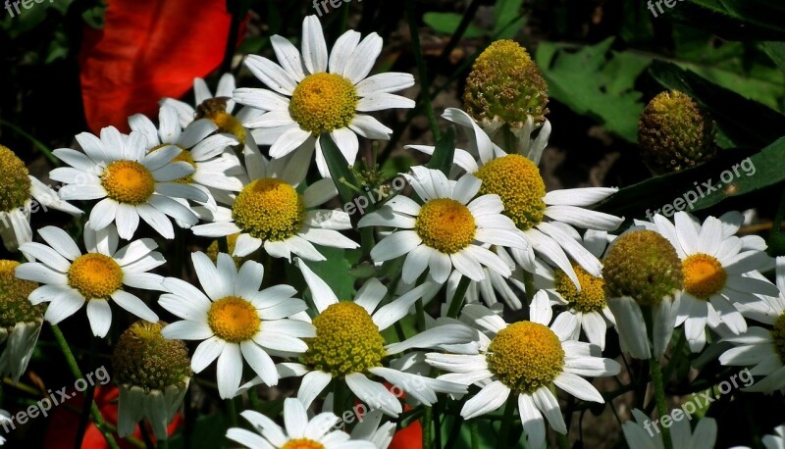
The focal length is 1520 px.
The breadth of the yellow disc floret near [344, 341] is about 11 mm.
